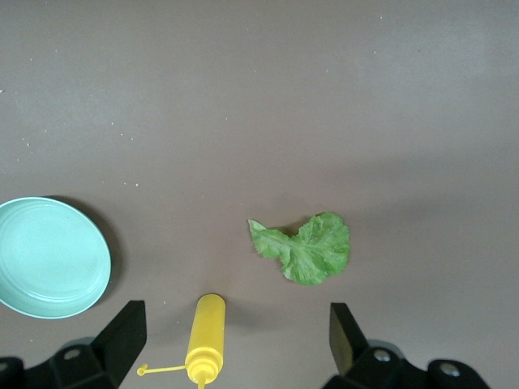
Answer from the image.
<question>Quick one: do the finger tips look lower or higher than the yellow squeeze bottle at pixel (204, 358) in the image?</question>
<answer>The finger tips are higher in the image.</answer>
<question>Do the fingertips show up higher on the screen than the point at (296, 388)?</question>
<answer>Yes.</answer>
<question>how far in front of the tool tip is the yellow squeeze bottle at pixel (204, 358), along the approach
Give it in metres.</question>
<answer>0.202 metres or so.</answer>
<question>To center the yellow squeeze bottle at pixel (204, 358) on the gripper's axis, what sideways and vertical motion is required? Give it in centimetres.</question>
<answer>You'd move 5.7 centimetres to the left and 16.5 centimetres down.</answer>
